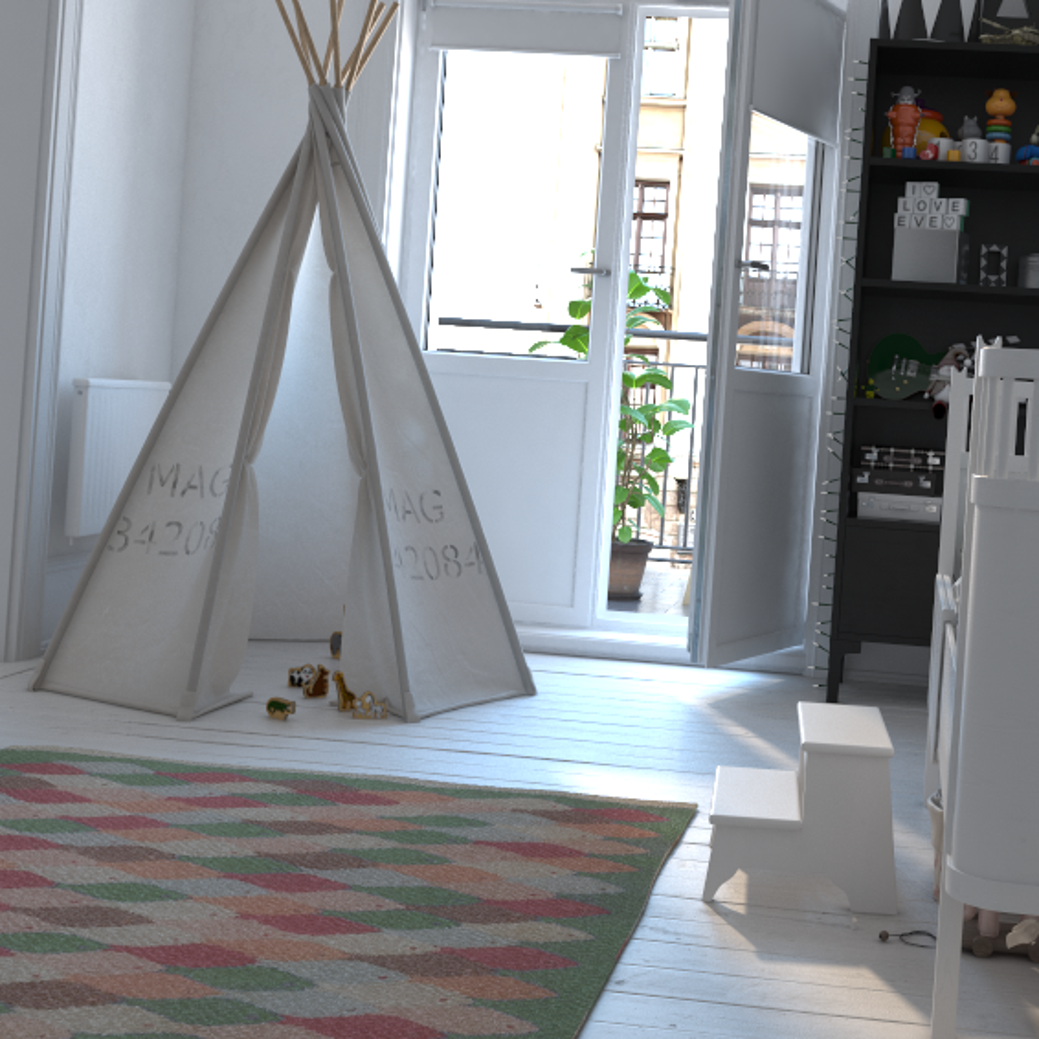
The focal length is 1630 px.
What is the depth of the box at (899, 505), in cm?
426.5
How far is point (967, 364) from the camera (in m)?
4.299
